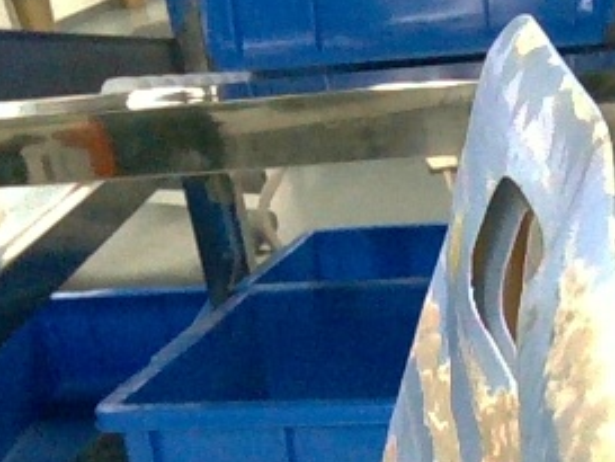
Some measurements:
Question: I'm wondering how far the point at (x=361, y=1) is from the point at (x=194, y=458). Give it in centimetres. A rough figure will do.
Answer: Close to 37 cm.

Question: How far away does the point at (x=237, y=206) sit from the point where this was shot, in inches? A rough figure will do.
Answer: Depth: 48 in.

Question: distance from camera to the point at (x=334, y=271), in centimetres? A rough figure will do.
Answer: I'd say 122 cm.

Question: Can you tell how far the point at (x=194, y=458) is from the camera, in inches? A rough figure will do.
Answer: Maybe 25 in.

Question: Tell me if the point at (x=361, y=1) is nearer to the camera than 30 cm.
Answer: Nope

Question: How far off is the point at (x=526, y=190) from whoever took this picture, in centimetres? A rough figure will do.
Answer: I'd say 11 cm.

